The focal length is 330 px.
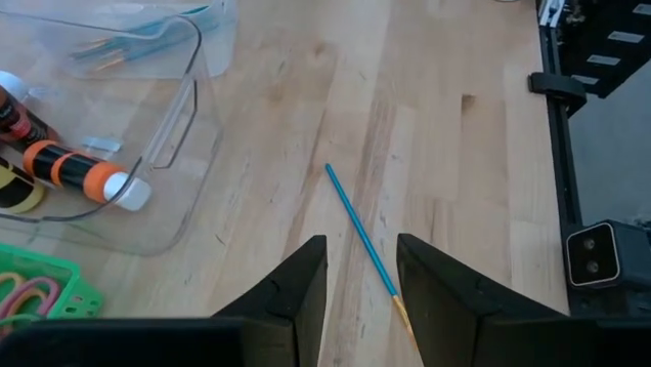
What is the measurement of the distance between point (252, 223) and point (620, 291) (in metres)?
0.277

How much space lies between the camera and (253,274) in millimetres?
268

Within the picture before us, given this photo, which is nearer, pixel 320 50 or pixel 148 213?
pixel 148 213

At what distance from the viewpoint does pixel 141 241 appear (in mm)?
278

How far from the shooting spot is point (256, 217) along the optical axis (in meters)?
0.290

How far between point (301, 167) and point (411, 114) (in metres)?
0.131

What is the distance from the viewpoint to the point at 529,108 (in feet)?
1.159

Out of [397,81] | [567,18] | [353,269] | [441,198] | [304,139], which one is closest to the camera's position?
[353,269]

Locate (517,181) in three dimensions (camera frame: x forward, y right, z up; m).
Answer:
(0.311, 0.182, 0.001)

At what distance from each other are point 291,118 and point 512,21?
31.7 centimetres

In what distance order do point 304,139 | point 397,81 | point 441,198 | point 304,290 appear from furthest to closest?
point 397,81
point 304,139
point 441,198
point 304,290

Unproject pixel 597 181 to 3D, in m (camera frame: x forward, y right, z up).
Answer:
(0.330, 0.275, 0.002)

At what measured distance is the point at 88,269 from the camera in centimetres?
26.8

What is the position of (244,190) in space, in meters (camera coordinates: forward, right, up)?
(0.302, -0.074, -0.006)

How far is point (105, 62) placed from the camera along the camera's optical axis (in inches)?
13.60

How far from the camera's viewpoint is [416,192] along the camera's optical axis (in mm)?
304

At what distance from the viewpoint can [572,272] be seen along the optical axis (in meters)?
0.259

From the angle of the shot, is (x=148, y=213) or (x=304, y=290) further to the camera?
(x=148, y=213)

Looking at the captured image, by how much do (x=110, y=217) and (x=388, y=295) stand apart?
0.809 feet

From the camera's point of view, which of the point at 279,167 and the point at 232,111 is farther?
the point at 232,111

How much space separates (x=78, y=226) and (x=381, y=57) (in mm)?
346

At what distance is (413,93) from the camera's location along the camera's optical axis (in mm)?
359

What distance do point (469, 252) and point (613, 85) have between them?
53.2cm
